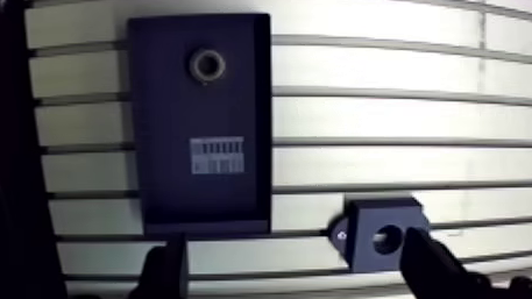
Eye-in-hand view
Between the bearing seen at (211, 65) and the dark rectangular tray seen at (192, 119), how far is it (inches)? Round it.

2 in

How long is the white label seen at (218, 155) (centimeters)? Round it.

5 cm

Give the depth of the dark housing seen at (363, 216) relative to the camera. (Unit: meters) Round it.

0.44 m

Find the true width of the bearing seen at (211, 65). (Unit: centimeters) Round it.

3 cm

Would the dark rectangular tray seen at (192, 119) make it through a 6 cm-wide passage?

no

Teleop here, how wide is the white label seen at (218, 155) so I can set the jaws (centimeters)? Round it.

4 cm

